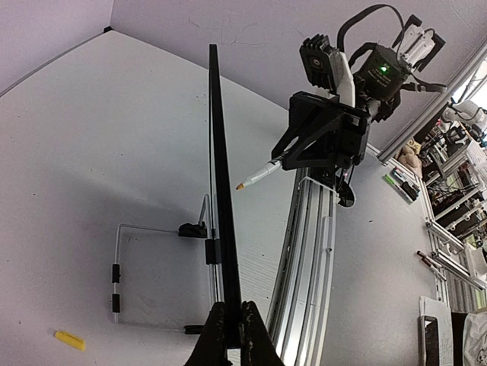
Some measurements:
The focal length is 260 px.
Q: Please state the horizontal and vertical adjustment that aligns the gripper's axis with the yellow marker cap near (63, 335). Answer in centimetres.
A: Left 22.8 cm, down 20.3 cm
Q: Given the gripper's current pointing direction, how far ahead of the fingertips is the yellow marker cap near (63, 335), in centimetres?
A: 6.8 cm
